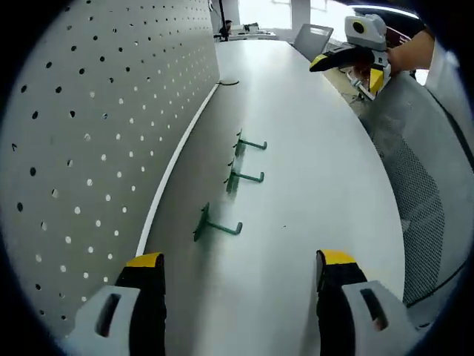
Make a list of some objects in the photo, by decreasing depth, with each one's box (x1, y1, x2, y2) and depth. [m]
green pegboard hook: [233, 129, 267, 156]; 0.226 m
green pegboard hook: [224, 160, 264, 191]; 0.198 m
green pegboard hook: [193, 202, 243, 242]; 0.165 m

